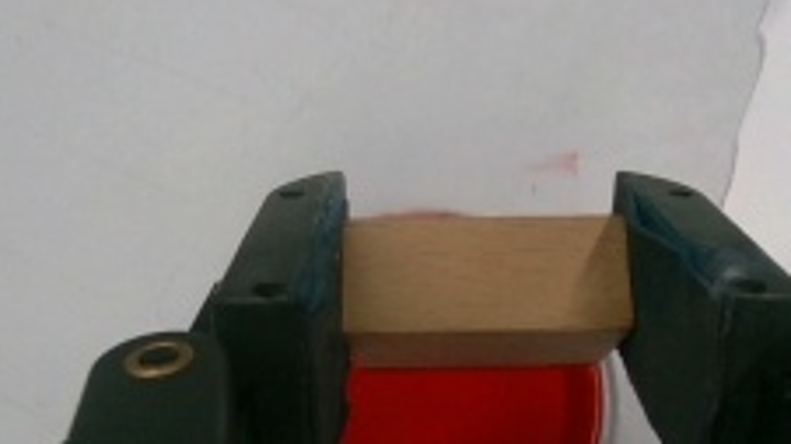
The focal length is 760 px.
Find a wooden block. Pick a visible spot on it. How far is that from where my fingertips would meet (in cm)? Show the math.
Where the fingertips would meet: pixel (474, 254), depth ≈ 10.8 cm
Wooden block: pixel (474, 291), depth ≈ 9.0 cm
Ahead = object depth - fingertip depth = 9.0 - 10.8 = -1.8 cm
Right of the fingertips ≈ -0.1 cm
Down from the fingertips ≈ 0.5 cm
Straight-line distance = √(ahead² + right² + down²) = √((-1.8)² + (-0.1)² + 0.5²) = 1.9 cm
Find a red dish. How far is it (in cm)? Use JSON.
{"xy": [470, 442], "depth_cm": 14.0}
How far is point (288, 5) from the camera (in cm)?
20.2
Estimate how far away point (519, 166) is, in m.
0.18
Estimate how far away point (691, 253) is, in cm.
7.9
